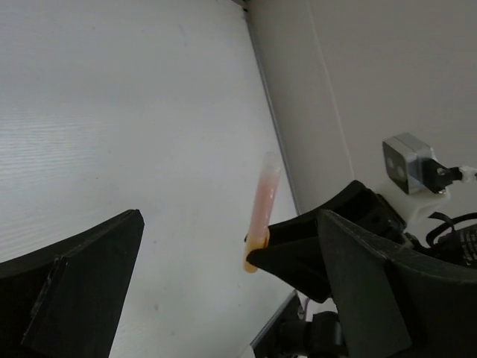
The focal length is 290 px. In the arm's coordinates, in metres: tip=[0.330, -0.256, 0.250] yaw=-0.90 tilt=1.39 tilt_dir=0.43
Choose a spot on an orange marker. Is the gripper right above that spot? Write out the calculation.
Orange marker: pixel (258, 234)
Spot straight below the gripper: (42, 254)
Gap right in the image ≈ 0.094 m
Gap up in the image ≈ 0.011 m
Image right, in the arm's axes = (cos(yaw), sin(yaw)) = (cos(-0.90), sin(-0.90)) = (0.622, -0.783)
Image up, in the arm's axes = (-sin(yaw), cos(yaw)) = (0.783, 0.622)
Move = gap right × image right + gap up × image up = 0.094 × (0.622, -0.783) + 0.011 × (0.783, 0.622) = (0.067, -0.067) m
New position = tip + move = (0.330, -0.256) + (0.067, -0.067) = (0.397, -0.323) m
Length of the move = √(0.067² + (-0.067)²) = 0.095 m
Lined up (within 0.02 m)? 0.095 ≥ 0.02, so no
